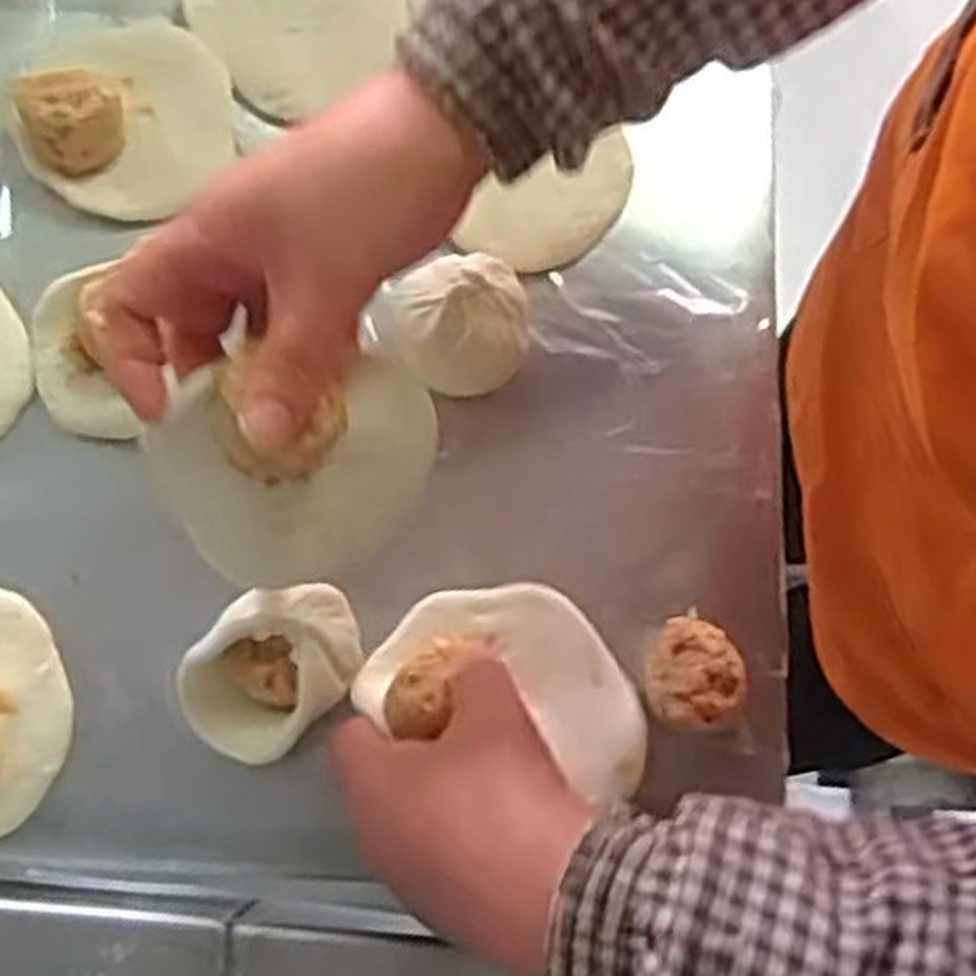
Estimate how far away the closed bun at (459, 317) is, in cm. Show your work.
Endpoints: (368, 313), (530, 313)
Real size ≈ 6.3 cm
Size in pixels = 530 - 368 = 162 px
Focal length ≈ 1210 px
Distance from the camera = focal length · real size / size in pixels = 1210 · 6.3 / 162 = 47.1 cm
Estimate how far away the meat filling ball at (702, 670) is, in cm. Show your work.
Endpoints: (695, 610), (695, 730)
Real size ≈ 4.5 cm
Size in pixels = 730 - 610 = 120 px
Distance from the camera = focal length · real size / size in pixels = 1210 · 4.5 / 120 = 45.4 cm
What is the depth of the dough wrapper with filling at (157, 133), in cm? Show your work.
Endpoints: (9, 121), (234, 121)
Real size ≈ 9.3 cm
Size in pixels = 234 - 9 = 225 px
Distance from the camera = focal length · real size / size in pixels = 1210 · 9.3 / 225 = 50.0 cm
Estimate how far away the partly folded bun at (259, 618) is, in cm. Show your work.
Endpoints: (198, 738), (343, 592)
Real size ≈ 7.6 cm
Size in pixels = √((343 - 198)² + (738 - 592)²) = 206 px
Distance from the camera = focal length · real size / size in pixels = 1210 · 7.6 / 206 = 44.6 cm
